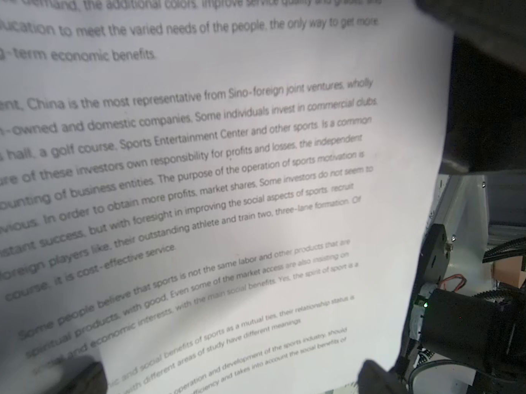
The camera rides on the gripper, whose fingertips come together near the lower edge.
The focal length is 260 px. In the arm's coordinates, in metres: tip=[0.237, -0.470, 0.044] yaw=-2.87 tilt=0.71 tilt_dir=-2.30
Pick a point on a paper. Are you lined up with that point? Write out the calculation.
Paper: pixel (150, 177)
Going straight down, the gripper lands at: (191, 343)
Gap right in the image ≈ -0.019 m
Gap up in the image ≈ 0.069 m
Image right, in the arm's axes = (cos(yaw), sin(yaw)) = (cos(-2.87), sin(-2.87)) = (-0.963, -0.268)
Image up, in the arm's axes = (-sin(yaw), cos(yaw)) = (0.268, -0.963)
Move = gap right × image right + gap up × image up = -0.019 × (-0.963, -0.268) + 0.069 × (0.268, -0.963) = (0.037, -0.061) m
Goal = tip + move = (0.237, -0.470) + (0.037, -0.061) = (0.274, -0.531) m
Length of the move = √(0.037² + (-0.061)²) = 0.071 m
Lined up (within 0.02 m)? 0.071 ≥ 0.02, so no
